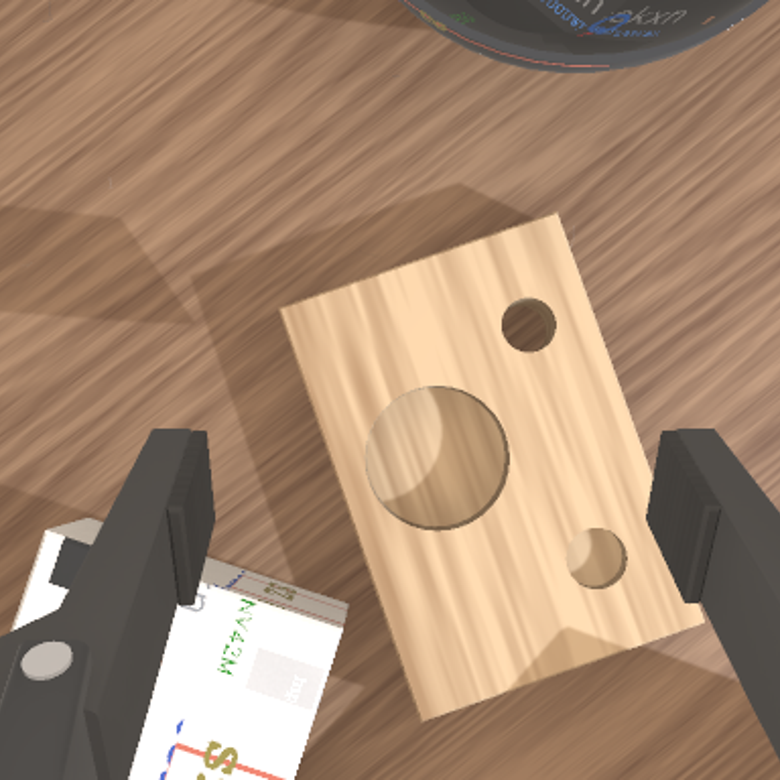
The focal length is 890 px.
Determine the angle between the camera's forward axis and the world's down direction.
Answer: 3 degrees
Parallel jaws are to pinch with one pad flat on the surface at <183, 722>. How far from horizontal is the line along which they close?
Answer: 90 degrees
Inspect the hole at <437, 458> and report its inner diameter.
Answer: 2.9 centimeters
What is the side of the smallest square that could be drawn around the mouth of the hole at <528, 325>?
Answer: 1.1 centimeters
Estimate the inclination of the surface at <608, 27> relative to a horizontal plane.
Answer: 51 degrees
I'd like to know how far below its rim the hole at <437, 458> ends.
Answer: 0.8 centimeters
